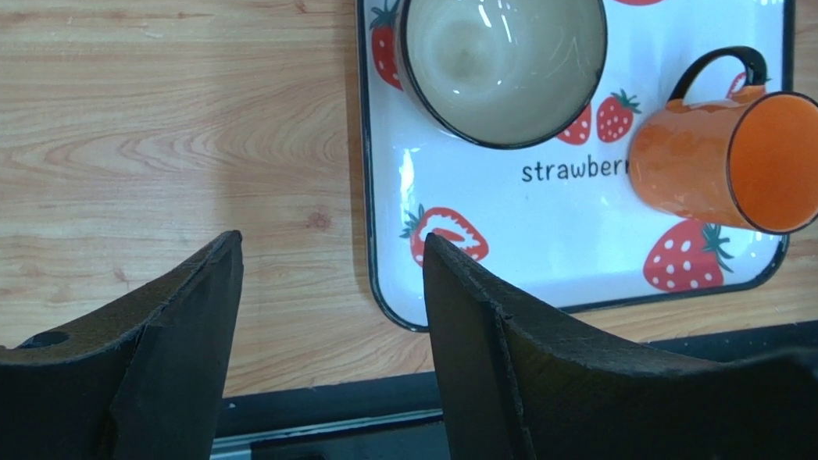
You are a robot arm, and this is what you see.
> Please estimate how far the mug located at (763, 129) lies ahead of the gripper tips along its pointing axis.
17.1 cm
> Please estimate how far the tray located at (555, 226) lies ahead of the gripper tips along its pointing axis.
13.9 cm
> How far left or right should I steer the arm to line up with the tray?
Right by 16.5 cm
